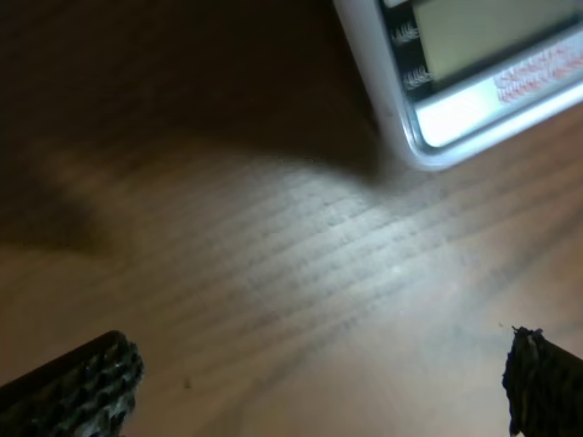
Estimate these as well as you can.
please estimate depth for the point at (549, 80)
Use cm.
9.5
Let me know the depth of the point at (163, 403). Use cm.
14.8
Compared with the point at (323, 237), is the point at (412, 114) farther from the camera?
no
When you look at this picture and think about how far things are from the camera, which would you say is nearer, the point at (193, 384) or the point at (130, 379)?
point at (130, 379)
